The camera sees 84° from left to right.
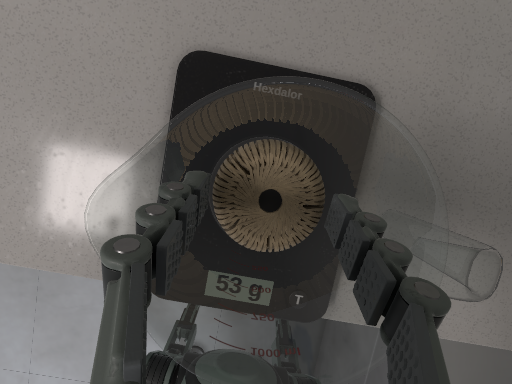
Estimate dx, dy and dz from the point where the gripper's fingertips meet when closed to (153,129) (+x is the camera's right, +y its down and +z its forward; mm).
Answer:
(-100, -68, 104)

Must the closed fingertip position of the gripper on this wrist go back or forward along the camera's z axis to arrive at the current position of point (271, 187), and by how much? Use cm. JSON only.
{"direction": "forward", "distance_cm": 2.0}

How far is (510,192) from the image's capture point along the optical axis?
0.880ft

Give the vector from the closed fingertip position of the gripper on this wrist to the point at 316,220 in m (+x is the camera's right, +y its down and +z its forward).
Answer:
(0.030, 0.006, 0.026)

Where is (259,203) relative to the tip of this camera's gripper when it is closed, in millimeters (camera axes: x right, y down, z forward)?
(-5, -4, 22)

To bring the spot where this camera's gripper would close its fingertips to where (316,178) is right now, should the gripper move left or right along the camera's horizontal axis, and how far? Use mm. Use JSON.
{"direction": "right", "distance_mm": 29}

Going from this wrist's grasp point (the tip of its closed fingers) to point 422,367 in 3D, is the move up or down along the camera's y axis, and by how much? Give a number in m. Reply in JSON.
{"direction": "down", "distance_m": 0.030}

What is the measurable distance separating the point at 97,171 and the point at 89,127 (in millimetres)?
40

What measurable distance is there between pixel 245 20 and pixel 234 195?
6.56 inches

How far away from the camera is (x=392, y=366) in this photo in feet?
0.275

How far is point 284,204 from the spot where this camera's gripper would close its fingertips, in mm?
24

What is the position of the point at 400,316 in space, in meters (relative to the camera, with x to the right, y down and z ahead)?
(0.048, 0.041, 0.093)

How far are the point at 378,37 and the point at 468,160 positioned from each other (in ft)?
0.462

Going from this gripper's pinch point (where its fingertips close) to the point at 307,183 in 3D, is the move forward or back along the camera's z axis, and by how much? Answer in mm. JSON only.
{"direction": "forward", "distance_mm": 20}

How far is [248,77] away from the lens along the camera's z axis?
0.761 feet

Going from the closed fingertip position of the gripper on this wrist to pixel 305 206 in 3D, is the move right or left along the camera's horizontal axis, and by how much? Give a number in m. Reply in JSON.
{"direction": "right", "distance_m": 0.023}

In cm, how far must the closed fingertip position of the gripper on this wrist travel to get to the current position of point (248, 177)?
3.0

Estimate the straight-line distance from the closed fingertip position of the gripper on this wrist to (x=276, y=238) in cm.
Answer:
3.0

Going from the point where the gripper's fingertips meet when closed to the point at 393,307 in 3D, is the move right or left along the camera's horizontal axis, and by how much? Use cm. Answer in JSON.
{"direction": "right", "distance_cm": 4.0}

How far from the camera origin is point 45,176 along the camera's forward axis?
25.7 cm
